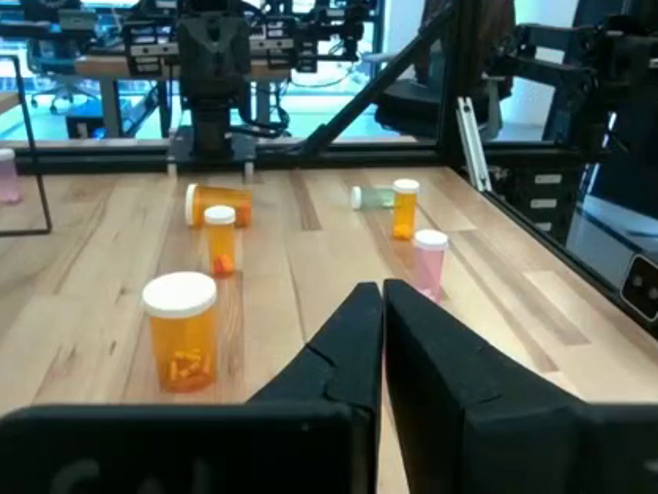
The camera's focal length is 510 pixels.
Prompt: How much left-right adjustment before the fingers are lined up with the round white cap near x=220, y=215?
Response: 0.109 m left

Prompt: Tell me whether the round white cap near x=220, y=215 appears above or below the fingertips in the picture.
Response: above

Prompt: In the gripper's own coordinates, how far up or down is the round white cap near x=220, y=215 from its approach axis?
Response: 0.098 m down

